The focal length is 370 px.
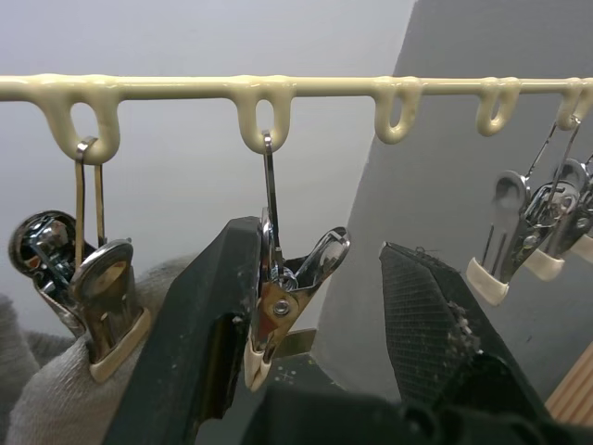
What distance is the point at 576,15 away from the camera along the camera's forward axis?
543 millimetres

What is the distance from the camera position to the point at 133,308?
0.354ft

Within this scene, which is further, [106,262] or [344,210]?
[344,210]

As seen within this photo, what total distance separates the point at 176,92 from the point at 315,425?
0.077 metres

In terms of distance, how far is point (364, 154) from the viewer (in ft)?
2.904

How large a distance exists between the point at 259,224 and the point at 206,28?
648 millimetres

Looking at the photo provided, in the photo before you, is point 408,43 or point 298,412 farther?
point 408,43

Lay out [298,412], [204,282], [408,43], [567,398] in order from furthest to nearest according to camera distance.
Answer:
1. [408,43]
2. [567,398]
3. [204,282]
4. [298,412]

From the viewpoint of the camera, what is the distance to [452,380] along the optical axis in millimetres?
65

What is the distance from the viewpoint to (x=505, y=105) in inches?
5.39

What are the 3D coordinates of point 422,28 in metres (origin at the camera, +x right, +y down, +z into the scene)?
(0.267, -0.407, 0.760)

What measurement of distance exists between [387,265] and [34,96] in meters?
0.094

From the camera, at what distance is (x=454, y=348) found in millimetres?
66

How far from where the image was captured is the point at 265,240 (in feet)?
0.347

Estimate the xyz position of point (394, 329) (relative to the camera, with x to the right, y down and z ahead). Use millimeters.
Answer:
(24, 26, 89)

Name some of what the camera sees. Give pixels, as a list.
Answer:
- light grey sock (55, 399)
- metal clip (277, 311)

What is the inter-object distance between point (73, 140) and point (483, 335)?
0.099 metres

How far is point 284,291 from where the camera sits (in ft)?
0.379
